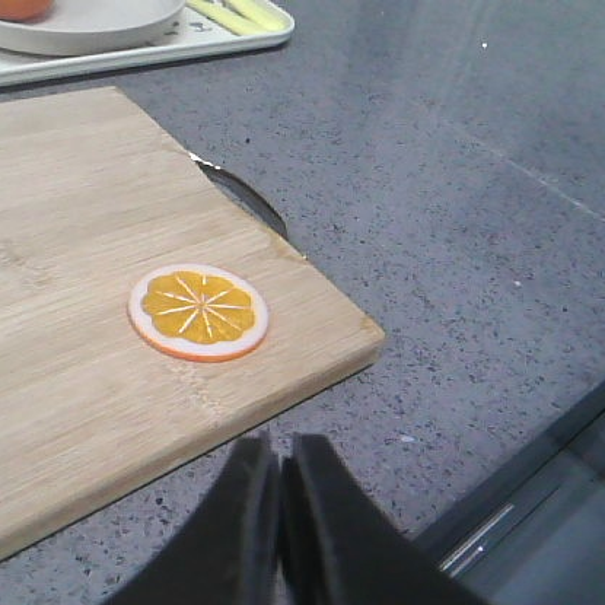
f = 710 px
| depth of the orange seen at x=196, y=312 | 29.6 cm |
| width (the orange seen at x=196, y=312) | 5.8 cm |
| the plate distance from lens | 44.9 cm |
